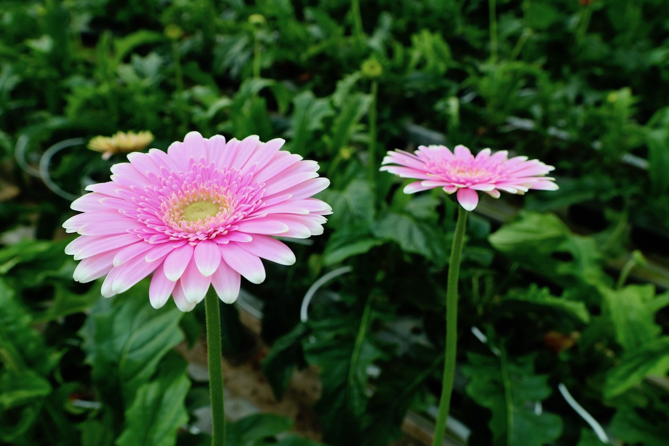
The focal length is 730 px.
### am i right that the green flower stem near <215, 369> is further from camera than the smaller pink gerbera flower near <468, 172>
No.

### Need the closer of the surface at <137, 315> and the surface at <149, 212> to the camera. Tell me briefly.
It's the surface at <149, 212>.

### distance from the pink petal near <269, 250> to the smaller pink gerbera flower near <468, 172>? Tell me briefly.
That's roughly 13.0 cm.

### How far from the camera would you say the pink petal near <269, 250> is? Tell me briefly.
It's roughly 31.9 cm from the lens.

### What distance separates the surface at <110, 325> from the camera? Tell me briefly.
It's about 56.6 cm away.

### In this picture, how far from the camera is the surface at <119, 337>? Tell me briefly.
About 56.0 cm.

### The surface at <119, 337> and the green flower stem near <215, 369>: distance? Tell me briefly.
Roughly 24.9 cm in a straight line.

